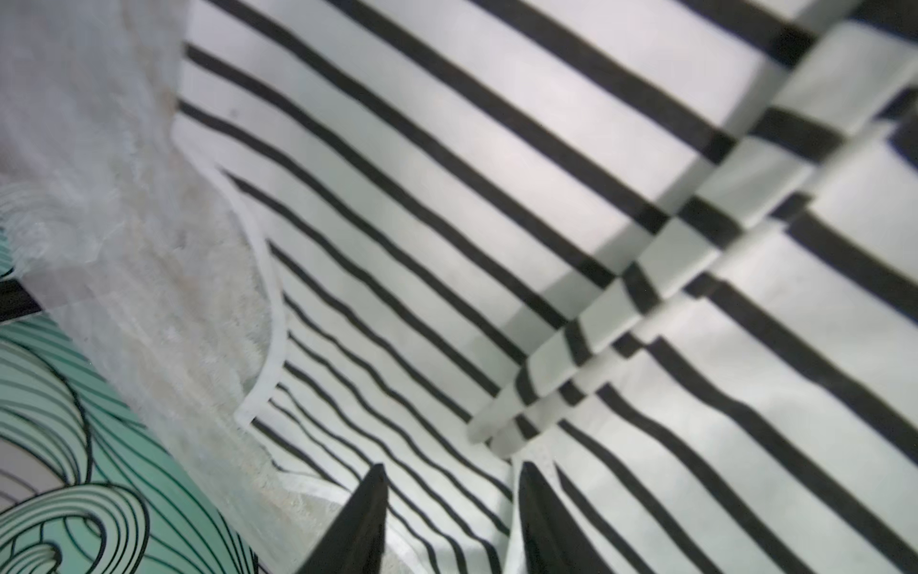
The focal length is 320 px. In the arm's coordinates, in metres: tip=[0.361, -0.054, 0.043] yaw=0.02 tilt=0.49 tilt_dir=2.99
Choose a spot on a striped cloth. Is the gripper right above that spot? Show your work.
Striped cloth: pixel (578, 208)
Where the gripper would land: (488, 410)
Gap right in the picture ≈ 0.021 m
Gap up in the picture ≈ 0.070 m
Picture right, in the arm's axes = (cos(yaw), sin(yaw)) = (cos(0.02), sin(0.02)) = (1.000, 0.020)
Picture up, in the arm's axes = (-sin(yaw), cos(yaw)) = (-0.020, 1.000)
Move = gap right × picture right + gap up × picture up = 0.021 × (1.000, 0.020) + 0.070 × (-0.020, 1.000) = (0.020, 0.070) m
New position = tip + move = (0.361, -0.054) + (0.020, 0.070) = (0.381, 0.016) m
Length of the move = √(0.020² + 0.070²) = 0.073 m
Lined up (within 0.02 m)? 0.073 ≥ 0.02, so no
